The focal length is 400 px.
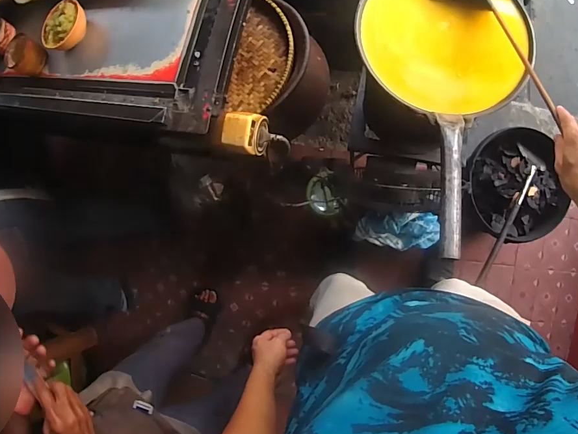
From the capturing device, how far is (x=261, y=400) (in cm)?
53.3

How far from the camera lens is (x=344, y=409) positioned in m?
0.261

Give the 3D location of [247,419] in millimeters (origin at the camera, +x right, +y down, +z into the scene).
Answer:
(-68, 270, 488)

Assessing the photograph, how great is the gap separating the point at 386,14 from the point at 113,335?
1.449 meters

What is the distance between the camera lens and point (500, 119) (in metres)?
1.254

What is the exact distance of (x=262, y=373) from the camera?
0.602m

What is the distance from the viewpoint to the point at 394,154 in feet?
3.044

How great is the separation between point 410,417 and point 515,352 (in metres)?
0.123

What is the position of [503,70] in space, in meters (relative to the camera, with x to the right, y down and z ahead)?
(0.364, -0.251, 0.583)

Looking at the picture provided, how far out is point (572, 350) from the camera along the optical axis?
1.142 metres

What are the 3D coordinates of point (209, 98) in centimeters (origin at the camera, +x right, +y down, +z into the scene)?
(-11.3, -15.8, 52.5)

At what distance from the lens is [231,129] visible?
21.18 inches

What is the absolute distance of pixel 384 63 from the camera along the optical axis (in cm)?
64.1

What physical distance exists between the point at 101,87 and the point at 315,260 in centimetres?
89.3

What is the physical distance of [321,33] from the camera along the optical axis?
117.5cm
